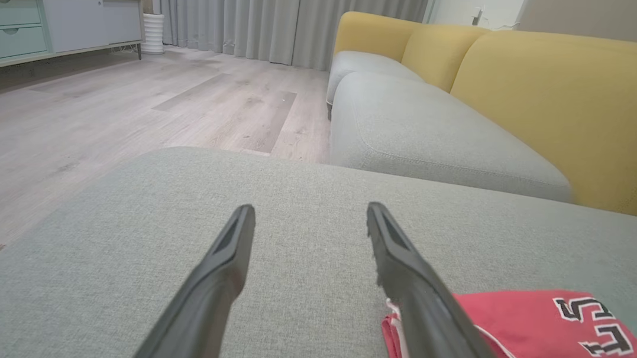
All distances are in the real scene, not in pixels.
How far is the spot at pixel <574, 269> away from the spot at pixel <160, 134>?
Roughly 1455 mm

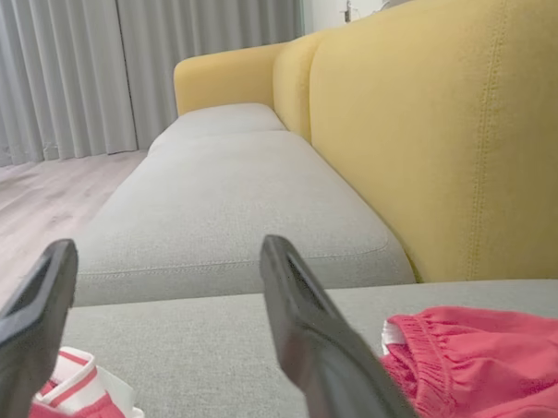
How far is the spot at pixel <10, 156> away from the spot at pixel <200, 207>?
Roughly 3681 mm

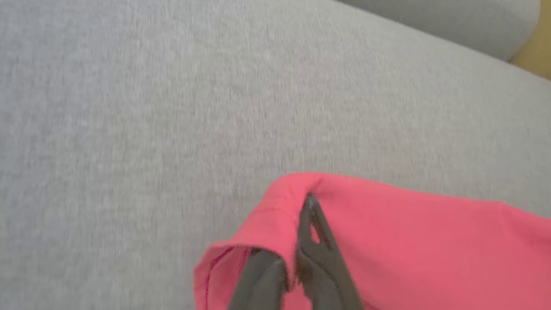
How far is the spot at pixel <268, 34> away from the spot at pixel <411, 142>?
Roughly 139 mm

